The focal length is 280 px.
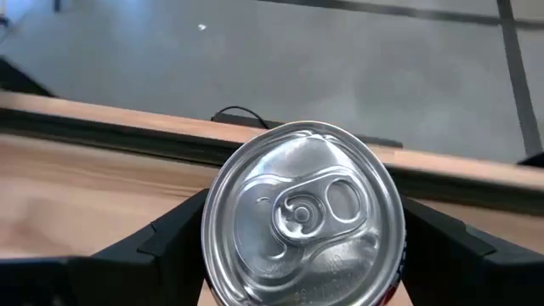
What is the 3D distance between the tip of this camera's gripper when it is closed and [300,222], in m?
0.041

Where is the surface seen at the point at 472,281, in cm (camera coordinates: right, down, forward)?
(4.4, 2.9, 6.2)

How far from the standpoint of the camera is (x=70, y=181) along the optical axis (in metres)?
0.242

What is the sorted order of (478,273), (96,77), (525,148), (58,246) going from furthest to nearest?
1. (96,77)
2. (525,148)
3. (58,246)
4. (478,273)

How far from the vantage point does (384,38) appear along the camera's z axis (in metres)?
1.433

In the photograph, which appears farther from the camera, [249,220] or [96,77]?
[96,77]

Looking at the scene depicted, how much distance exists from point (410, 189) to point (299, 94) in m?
1.113

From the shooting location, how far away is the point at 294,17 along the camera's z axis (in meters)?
1.517

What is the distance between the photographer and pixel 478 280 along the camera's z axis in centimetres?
6.0

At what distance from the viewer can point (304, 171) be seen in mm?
75

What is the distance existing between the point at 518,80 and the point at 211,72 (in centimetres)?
148.6

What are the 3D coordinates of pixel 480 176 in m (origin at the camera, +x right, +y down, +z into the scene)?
(0.169, 0.019, 0.226)

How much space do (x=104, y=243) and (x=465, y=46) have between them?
1.735 metres

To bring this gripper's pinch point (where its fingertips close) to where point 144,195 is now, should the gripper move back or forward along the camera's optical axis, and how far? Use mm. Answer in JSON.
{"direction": "forward", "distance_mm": 127}

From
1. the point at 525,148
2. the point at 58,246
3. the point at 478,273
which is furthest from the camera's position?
the point at 525,148

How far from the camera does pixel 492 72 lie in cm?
132.7

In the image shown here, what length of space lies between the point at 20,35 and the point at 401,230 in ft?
7.016

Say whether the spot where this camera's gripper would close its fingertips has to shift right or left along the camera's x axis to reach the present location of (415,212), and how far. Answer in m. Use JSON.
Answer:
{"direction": "right", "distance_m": 0.031}

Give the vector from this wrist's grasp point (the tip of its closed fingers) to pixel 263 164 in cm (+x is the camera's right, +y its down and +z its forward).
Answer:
(-1.4, -1.5, -3.2)

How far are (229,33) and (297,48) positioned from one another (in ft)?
1.258

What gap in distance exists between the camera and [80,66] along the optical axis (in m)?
1.405

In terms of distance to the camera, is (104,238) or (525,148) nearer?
(104,238)

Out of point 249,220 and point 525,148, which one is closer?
point 249,220

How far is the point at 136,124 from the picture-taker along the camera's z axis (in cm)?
24.8

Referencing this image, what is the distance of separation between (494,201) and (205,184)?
0.242 metres

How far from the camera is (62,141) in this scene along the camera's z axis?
259mm

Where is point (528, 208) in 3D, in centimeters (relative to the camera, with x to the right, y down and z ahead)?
(20.6, 4.5, 22.3)
